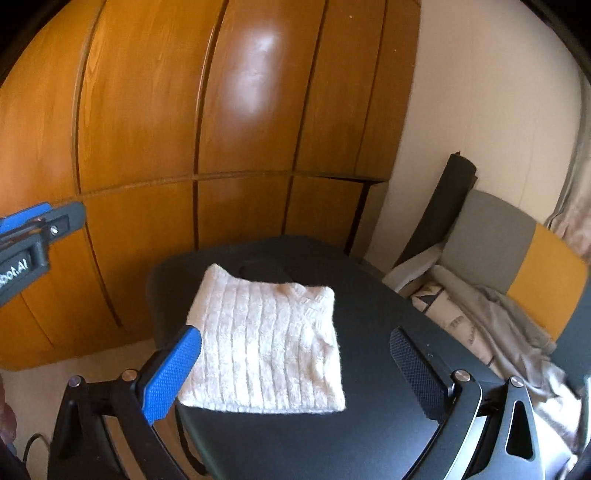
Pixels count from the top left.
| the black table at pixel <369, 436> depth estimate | 28.1 centimetres. |
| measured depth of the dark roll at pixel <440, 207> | 94.7 centimetres. |
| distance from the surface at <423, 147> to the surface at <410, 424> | 129.6 centimetres. |
